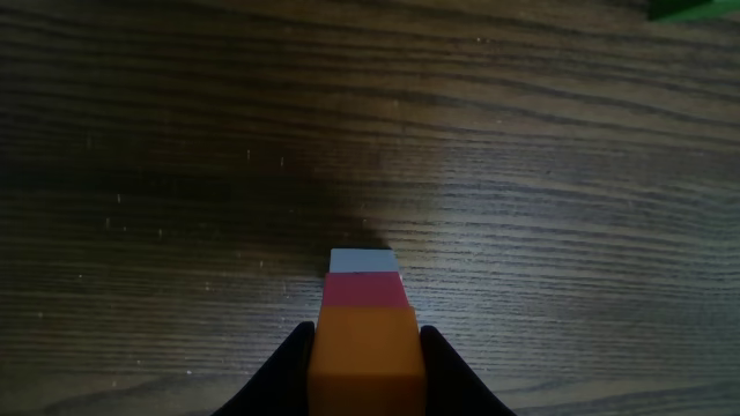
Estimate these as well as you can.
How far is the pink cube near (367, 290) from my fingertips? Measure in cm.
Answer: 2.4
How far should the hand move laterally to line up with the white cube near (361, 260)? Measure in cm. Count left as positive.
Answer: 0.2
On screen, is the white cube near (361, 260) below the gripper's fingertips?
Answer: no
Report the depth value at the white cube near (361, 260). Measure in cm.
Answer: 14.5
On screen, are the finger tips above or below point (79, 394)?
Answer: above
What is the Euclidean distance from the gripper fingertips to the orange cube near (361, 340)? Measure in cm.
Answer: 1.0
